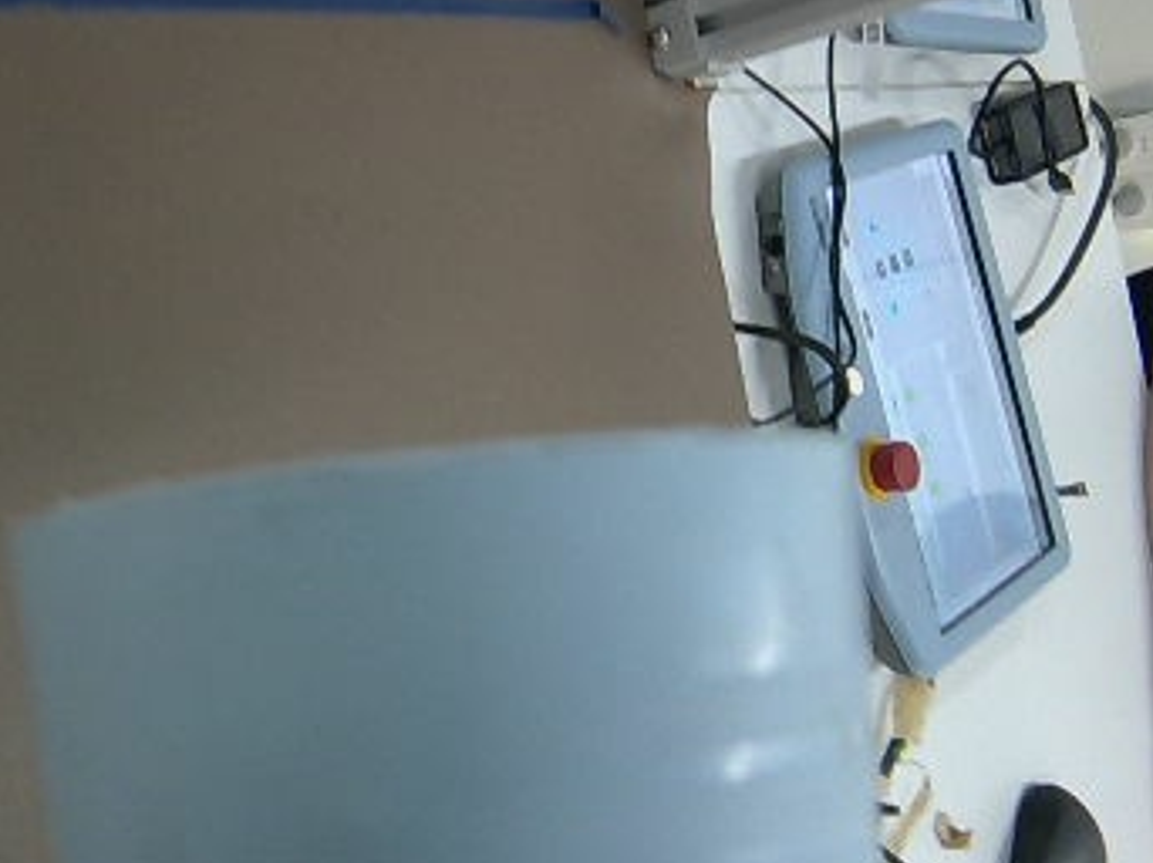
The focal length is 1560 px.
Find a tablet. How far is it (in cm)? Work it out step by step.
Pixel: (959, 547)
Edges: (848, 140), (974, 637)
Apparent size = sqrt((974 - 848)^2 + (637 - 140)^2) = 513 px
Physical size ≈ 29.8 cm
Depth = focal length * physical size / apparent size = 1560 * 29.8 / 513 = 90.6 cm
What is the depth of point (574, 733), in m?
0.097
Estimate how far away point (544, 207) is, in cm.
58.2
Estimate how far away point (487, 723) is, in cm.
9.6
